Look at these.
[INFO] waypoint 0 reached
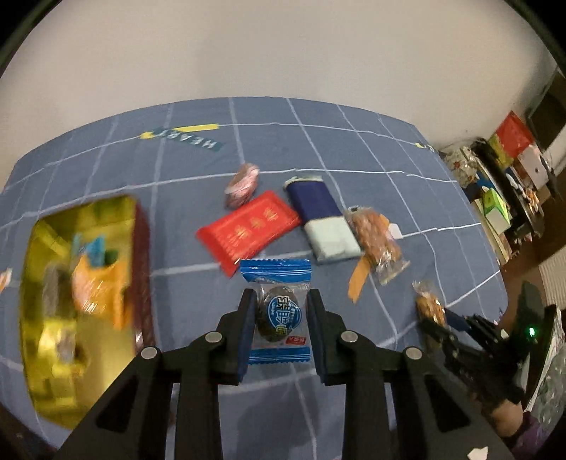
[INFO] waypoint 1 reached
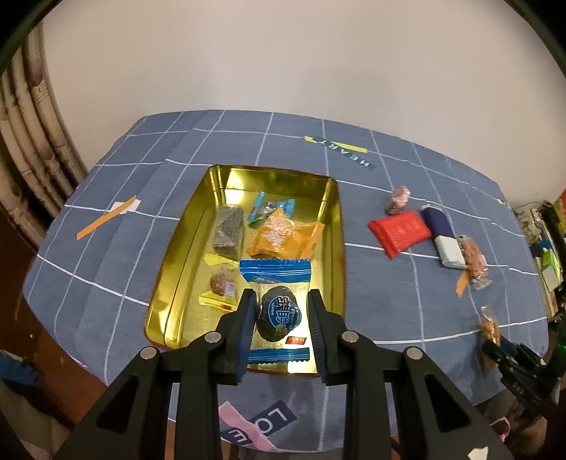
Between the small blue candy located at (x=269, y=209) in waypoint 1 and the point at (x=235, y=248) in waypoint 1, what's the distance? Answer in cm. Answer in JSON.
{"estimate_cm": 7.1}
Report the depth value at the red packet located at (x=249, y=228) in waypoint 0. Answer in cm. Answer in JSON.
{"estimate_cm": 22.8}
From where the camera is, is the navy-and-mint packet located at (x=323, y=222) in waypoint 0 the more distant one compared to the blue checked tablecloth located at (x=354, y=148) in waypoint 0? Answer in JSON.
{"estimate": false}
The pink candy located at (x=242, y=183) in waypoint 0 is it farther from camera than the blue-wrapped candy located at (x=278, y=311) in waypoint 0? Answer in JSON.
{"estimate": true}
